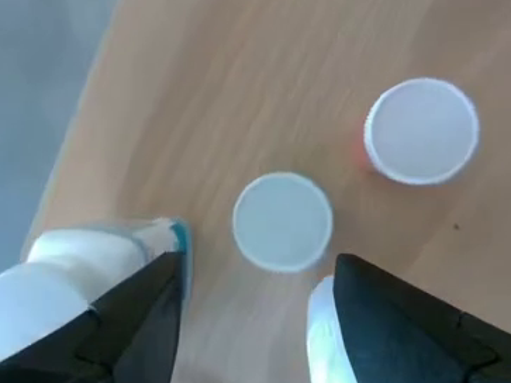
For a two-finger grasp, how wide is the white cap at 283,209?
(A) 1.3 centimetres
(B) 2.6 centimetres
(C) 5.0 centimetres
(B) 2.6 centimetres
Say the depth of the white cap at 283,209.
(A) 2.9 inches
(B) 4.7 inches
(B) 4.7 inches
